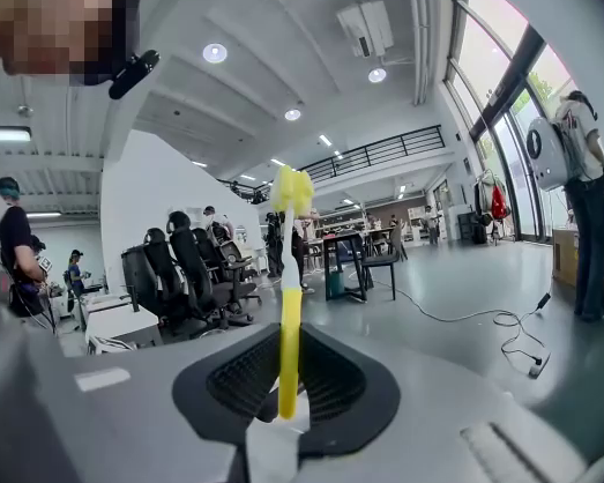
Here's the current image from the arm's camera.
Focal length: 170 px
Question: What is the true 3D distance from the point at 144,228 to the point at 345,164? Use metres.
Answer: 6.07

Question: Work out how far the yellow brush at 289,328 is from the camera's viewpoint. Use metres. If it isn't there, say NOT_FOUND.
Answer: 0.11

